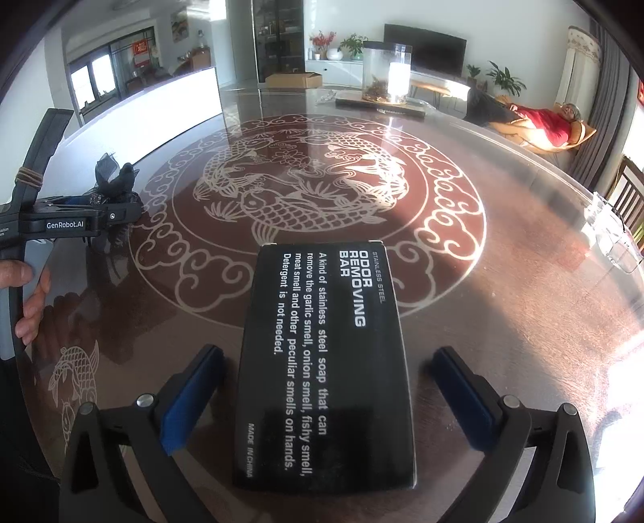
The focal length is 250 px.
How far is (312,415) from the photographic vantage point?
0.071 metres

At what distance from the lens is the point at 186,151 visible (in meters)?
0.266

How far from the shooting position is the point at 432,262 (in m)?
0.151

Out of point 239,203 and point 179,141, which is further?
point 179,141

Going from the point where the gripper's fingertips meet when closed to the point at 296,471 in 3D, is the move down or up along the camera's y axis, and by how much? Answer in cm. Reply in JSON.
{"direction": "down", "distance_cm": 2.4}

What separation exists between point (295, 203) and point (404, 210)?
8.4 cm

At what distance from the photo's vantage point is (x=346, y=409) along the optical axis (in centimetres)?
7.2

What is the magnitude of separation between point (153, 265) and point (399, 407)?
0.583 feet

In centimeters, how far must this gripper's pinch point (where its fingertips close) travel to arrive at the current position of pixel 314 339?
4.4

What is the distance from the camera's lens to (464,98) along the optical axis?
5.590 feet

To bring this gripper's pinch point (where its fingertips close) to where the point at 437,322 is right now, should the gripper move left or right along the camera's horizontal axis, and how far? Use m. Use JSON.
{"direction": "right", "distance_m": 0.061}

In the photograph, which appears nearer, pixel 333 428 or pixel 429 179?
pixel 333 428

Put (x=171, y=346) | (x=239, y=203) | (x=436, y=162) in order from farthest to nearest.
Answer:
(x=436, y=162)
(x=239, y=203)
(x=171, y=346)

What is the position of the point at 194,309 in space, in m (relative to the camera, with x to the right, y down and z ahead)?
(-0.077, 0.019, 0.131)

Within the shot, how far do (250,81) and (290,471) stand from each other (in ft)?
14.981

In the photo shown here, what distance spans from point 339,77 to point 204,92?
8.982 ft

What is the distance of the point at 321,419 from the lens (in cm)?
7.0

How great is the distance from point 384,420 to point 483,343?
8.5cm

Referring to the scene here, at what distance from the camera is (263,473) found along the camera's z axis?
0.058 m

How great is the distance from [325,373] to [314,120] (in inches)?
13.45

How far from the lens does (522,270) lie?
14.7 centimetres

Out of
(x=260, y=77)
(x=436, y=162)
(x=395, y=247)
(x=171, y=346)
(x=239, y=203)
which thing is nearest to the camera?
(x=171, y=346)

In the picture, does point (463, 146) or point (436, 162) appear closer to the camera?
point (436, 162)

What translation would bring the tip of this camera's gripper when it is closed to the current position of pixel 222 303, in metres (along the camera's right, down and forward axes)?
(-0.060, -0.021, 0.004)

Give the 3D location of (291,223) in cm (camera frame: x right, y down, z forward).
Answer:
(-2.4, -3.7, 17.1)

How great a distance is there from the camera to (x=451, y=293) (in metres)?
0.137

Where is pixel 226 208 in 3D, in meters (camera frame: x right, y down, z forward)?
(-0.080, -0.055, 0.184)
